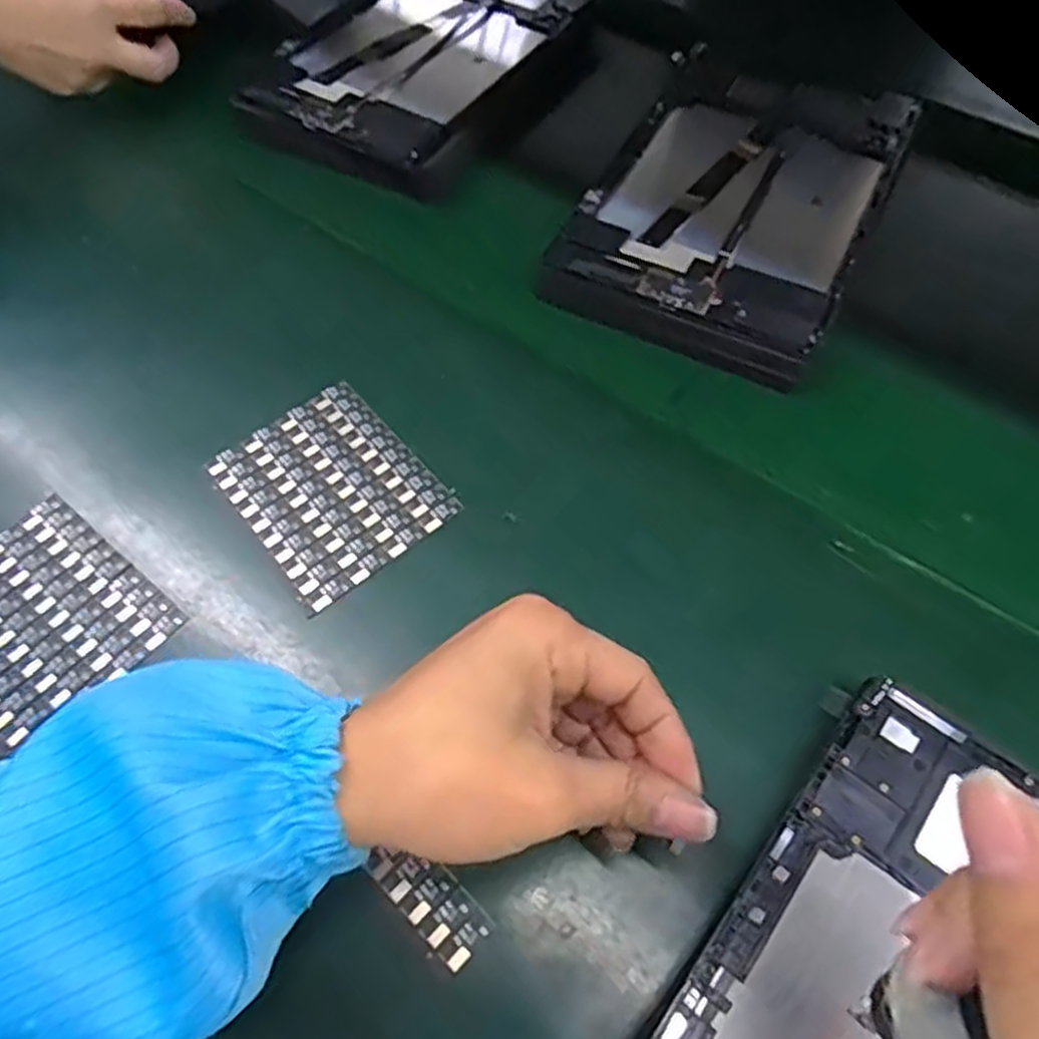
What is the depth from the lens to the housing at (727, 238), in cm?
44.1
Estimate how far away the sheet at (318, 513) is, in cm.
35.9
